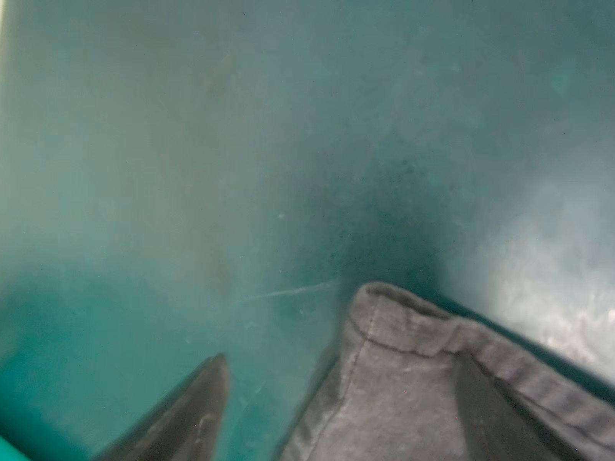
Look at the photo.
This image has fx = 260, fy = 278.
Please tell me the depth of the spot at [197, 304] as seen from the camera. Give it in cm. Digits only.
12.6

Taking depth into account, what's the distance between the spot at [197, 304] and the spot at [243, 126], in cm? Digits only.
7.9

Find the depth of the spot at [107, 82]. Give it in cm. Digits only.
11.3

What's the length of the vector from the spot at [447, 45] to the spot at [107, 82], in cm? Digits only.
13.0

